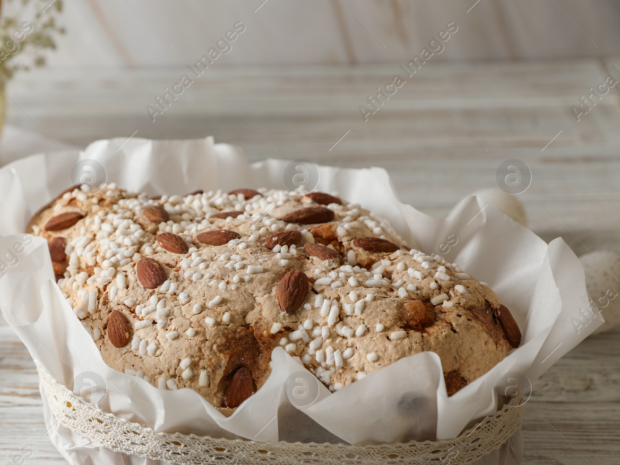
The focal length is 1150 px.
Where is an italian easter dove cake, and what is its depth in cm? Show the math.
Pixel: (261, 289)
Opposite edges: (27, 227), (516, 326)
Span in pixels = √((516 - 27)² + (326 - 227)²) = 499 px
True span ≈ 23.0 cm
Distance from the camera = focal length · true span / span in pixels = 1150 · 23.0 / 499 = 53.0 cm
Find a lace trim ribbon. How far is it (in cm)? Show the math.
Pixel: (278, 451)
Opposite edges: (53, 414), (516, 431)
Span in pixels = √((516 - 53)² + (431 - 414)²) = 463 px
True span ≈ 20.4 cm
Distance from the camera = focal length · true span / span in pixels = 1150 · 20.4 / 463 = 50.7 cm
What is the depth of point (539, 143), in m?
0.915
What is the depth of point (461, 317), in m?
0.516
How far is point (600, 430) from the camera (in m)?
0.579
